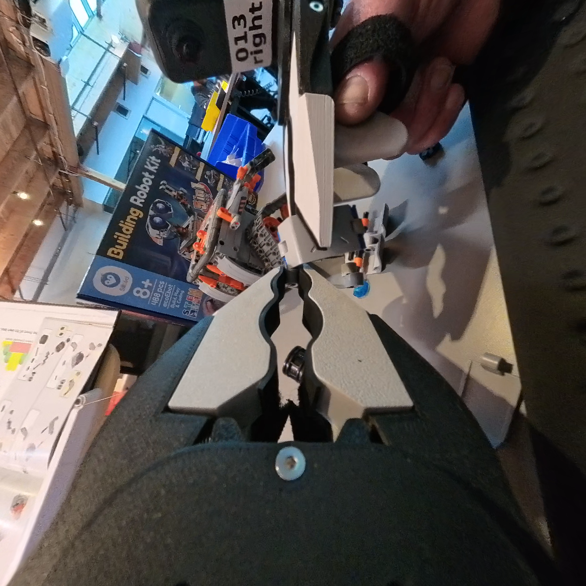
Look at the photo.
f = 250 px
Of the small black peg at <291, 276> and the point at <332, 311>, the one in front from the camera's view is the point at <332, 311>.
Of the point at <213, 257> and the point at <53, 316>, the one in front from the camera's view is the point at <213, 257>.
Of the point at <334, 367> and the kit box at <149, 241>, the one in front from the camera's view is the point at <334, 367>.
